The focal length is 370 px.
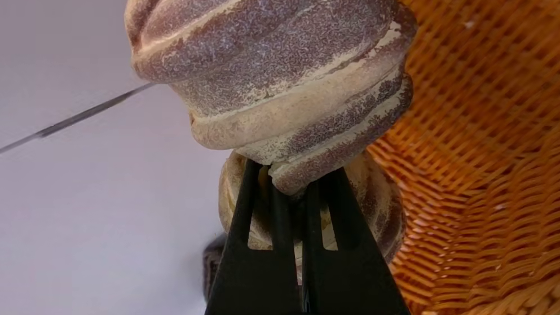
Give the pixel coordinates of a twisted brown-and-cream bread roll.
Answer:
(275, 52)

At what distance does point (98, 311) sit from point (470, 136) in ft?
1.298

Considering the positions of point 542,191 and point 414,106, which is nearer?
point 542,191

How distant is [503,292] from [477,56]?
0.119 metres

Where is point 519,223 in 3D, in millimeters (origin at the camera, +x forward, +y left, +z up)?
(184, -115, -32)

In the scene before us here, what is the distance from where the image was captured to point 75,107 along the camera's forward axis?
0.628ft

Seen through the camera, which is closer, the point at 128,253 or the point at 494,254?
the point at 494,254

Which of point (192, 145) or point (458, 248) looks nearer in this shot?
point (458, 248)

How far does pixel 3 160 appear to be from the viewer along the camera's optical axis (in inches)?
7.26

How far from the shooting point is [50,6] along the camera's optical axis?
0.146m

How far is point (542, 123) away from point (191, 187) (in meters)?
0.258

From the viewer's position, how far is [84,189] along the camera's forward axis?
0.236 meters

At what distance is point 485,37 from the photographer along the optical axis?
196 mm

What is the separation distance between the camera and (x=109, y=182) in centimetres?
24.7

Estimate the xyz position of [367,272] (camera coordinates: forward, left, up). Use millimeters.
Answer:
(80, -18, -24)

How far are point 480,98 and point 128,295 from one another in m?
0.401

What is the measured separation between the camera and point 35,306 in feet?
0.971

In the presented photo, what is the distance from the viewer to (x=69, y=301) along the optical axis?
12.91 inches
